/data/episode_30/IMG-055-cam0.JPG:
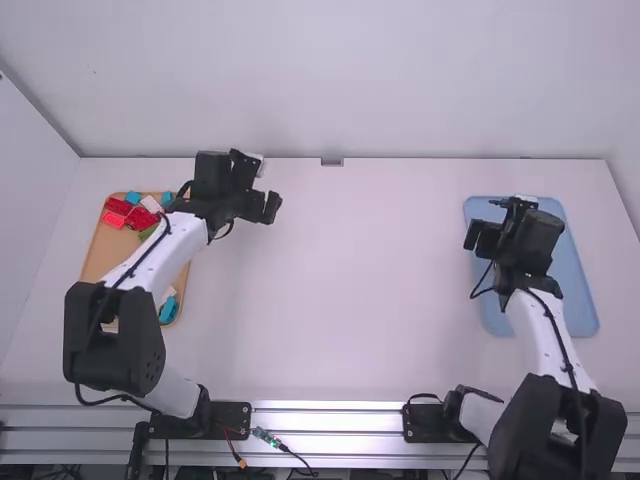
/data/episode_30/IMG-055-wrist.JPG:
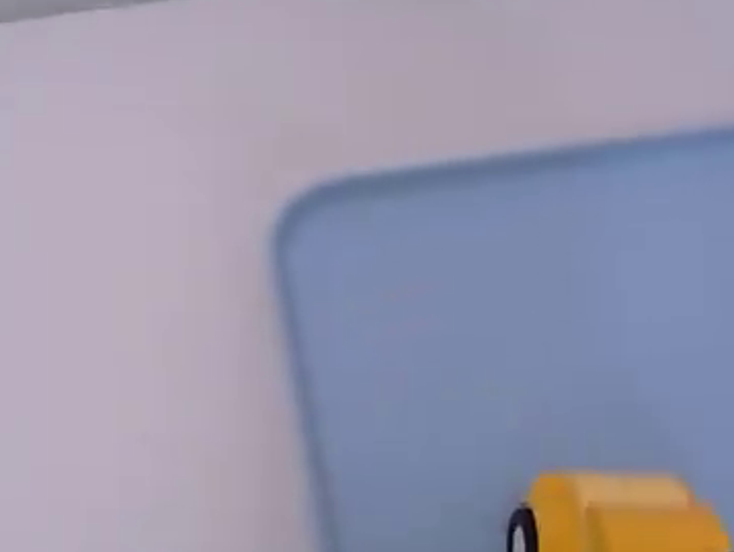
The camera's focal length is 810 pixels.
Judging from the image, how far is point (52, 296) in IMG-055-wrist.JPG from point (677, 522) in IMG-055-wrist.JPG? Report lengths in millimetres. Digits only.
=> 238
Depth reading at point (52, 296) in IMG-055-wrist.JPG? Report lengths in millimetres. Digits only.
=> 315
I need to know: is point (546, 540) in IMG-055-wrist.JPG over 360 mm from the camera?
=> No
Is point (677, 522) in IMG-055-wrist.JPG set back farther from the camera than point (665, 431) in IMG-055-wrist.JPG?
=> No
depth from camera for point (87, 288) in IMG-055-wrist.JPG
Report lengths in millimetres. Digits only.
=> 318
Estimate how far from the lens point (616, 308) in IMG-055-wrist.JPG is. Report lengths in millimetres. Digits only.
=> 319
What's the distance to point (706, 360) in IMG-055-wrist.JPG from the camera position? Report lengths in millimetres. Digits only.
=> 309
